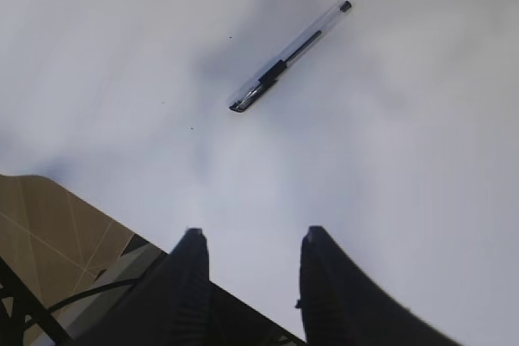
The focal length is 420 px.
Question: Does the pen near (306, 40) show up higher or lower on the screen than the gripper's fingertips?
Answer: In the picture, the pen near (306, 40) appears higher than the gripper's fingertips.

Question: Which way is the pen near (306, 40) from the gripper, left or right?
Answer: Right!

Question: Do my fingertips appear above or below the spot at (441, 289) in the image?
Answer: The fingertips appear above the spot at (441, 289) in the image.

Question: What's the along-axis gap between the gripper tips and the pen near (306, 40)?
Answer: 12.4 inches or so.

